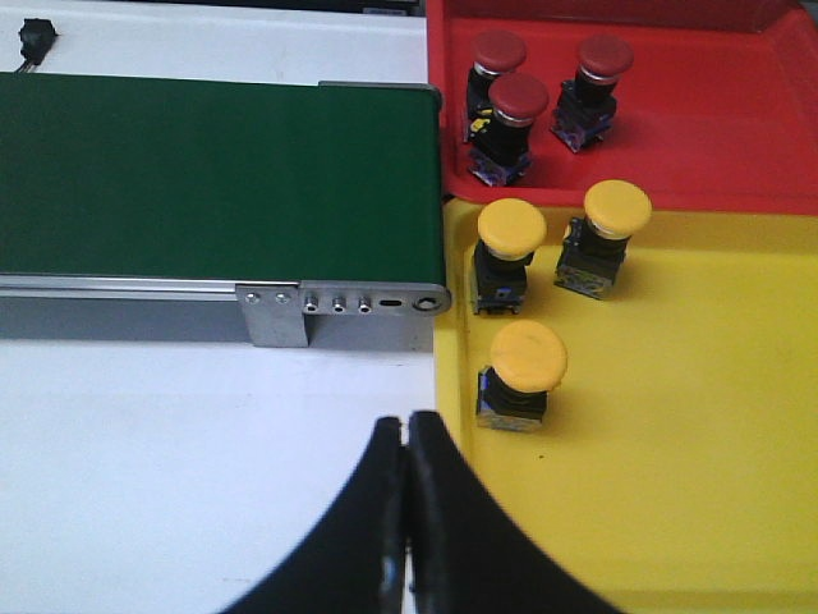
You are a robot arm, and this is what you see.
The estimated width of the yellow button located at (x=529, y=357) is 1.4 inches.
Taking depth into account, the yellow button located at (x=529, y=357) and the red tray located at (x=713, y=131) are 12.1 inches apart.
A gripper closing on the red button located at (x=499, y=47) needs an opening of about 1.3 inches.
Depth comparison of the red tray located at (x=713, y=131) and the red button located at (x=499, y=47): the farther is the red tray.
